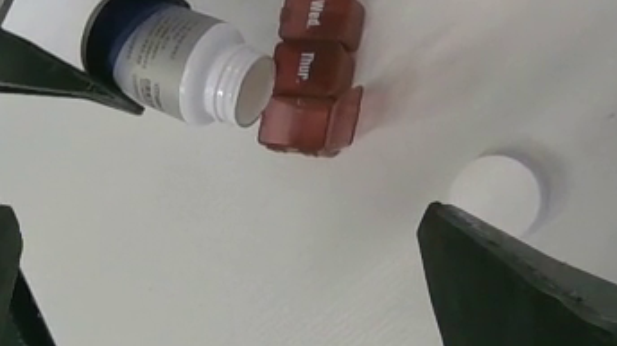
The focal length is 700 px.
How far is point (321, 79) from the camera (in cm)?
35.2
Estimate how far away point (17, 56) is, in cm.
28.0
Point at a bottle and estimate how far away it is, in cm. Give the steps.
Position in the image: (182, 63)
Edge pixels: (87, 27), (270, 97)
Size in pixels = √((270 - 87)² + (97 - 27)²) = 196 px
Real size ≈ 9.2 cm
Distance = focal length × real size / size in pixels = 700 × 9.2 / 196 = 32.9 cm
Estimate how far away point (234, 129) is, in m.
0.399
